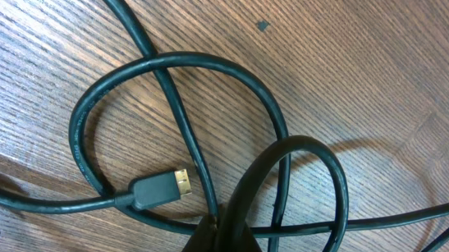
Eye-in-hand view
How wide is the plug @ x=158, y=189, so I know how far to open the claw in centimetres? Digits only. Answer: 1.5
How long is the plug @ x=158, y=189, as best you can tell in centimetres? Digits only. Answer: 2.6
